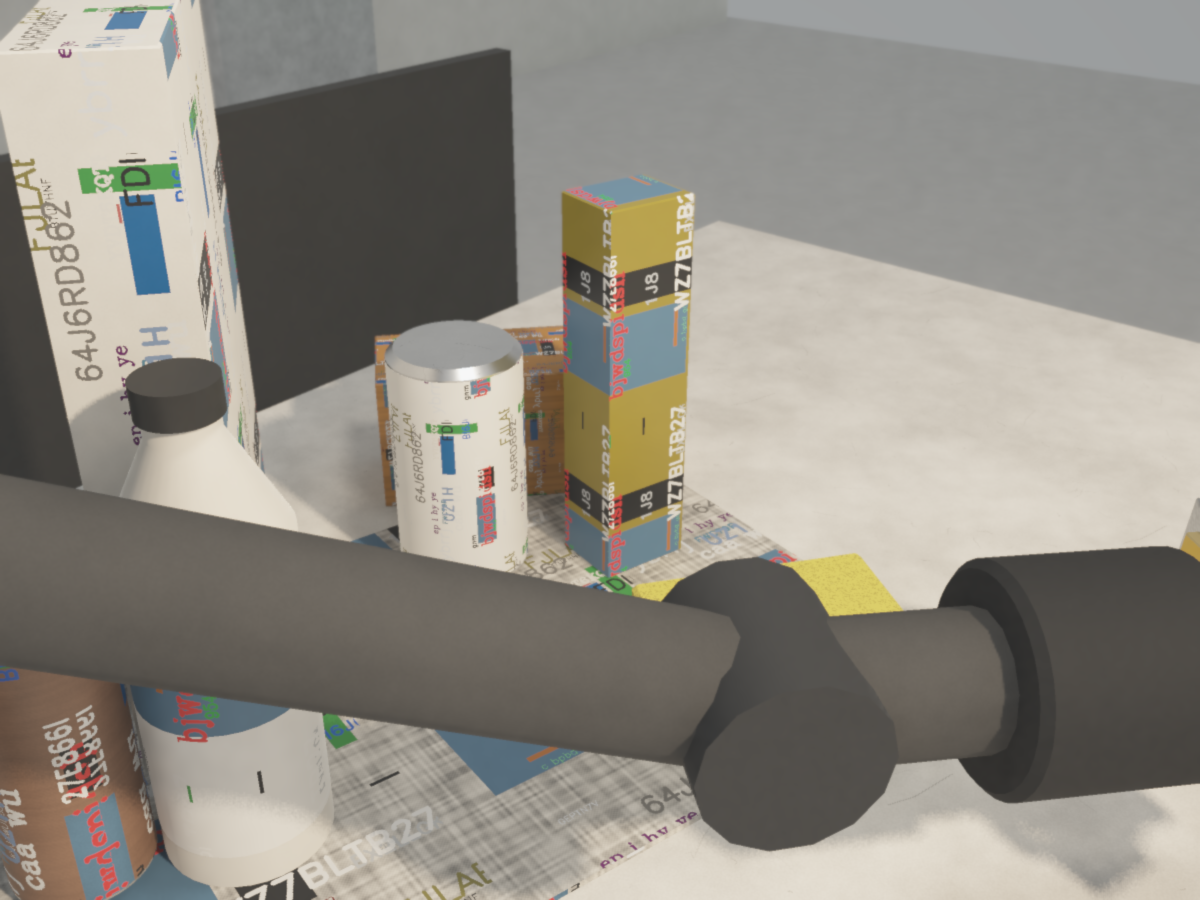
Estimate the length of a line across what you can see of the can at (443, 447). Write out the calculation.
Real size ≈ 6.4 cm
Edges: (392, 449), (524, 445)
Apparent size = √((524 - 392)² + (449 - 445)²) = 132 px
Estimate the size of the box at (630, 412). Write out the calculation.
Real size ≈ 19.8 cm
Edges: (627, 177), (632, 567)
Apparent size = √((632 - 627)² + (567 - 177)²) = 390 px
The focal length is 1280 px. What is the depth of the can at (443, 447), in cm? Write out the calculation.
Distance from the camera = focal length · real size / apparent size = 1280 · 6.4 / 132 = 62.1 cm
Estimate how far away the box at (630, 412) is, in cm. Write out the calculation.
Distance from the camera = focal length · real size / apparent size = 1280 · 19.8 / 390 = 65.0 cm
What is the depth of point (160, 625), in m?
0.302
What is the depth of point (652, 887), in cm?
48.0
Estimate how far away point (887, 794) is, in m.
0.523
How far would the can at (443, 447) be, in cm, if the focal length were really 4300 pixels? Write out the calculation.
Distance from the camera = focal length · real size / apparent size = 4300 · 6.4 / 132 = 208.5 cm
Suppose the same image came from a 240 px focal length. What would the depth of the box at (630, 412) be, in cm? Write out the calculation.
Distance from the camera = focal length · real size / apparent size = 240 · 19.8 / 390 = 12.2 cm
